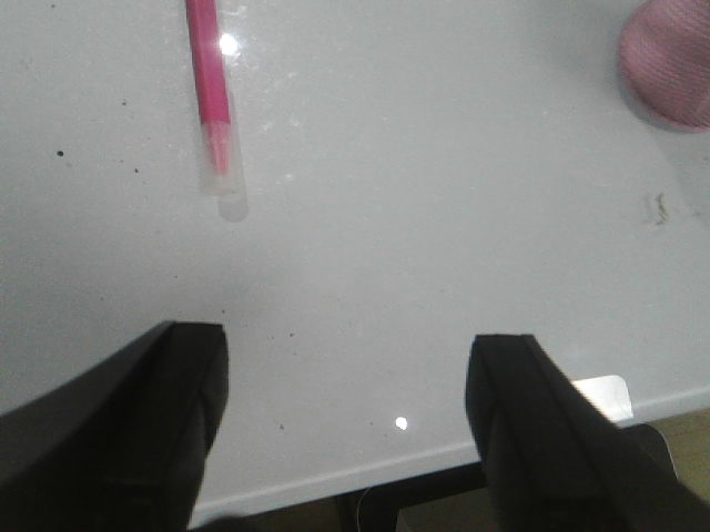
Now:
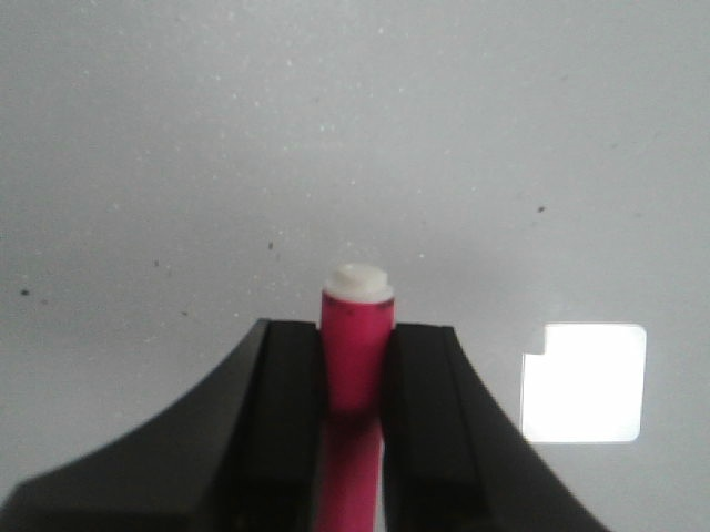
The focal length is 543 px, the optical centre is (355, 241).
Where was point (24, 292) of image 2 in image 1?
[54, 5]
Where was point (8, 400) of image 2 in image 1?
[45, 57]
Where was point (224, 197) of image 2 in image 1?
out of view
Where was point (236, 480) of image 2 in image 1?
on the gripper
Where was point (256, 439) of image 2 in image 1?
on the gripper
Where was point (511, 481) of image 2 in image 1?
on the gripper
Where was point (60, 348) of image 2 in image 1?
[71, 28]
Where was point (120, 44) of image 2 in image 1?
out of view
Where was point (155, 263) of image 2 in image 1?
out of view
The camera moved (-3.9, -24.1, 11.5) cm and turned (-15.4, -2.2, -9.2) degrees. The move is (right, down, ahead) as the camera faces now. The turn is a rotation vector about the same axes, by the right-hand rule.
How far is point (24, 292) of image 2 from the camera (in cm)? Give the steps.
In image 1: (54, 5)
Lens distortion: small
Without the rotation = (54, 5) rotated by (15.4, 2.2, 9.2) degrees = (88, -244)
Shift in y = -244 − 292 = -536 px
Pixels from centre = -244 − 241 = -485 px
Depth = (focal length × move down − pixels from centre × move ahead) / shift = (543 × (-24.1) − (-485) × 11.5) / (-536) = (-13086.3 − (-5577.5)) / (-536) = -7508.8 / (-536) = 14.0 cm
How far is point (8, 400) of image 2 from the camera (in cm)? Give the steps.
In image 1: (45, 57)
Lens distortion: small
Without the rotation = (45, 57) rotated by (15.4, 2.2, 9.2) degrees = (77, -176)
Shift in y = -176 − 400 = -576 px
Pixels from centre = -176 − 241 = -417 px
Depth = (focal length × move down − pixels from centre × move ahead) / shift = (543 × (-24.1) − (-417) × 11.5) / (-576) = (-13086.3 − (-4795.5)) / (-576) = -8290.8 / (-576) = 14.4 cm
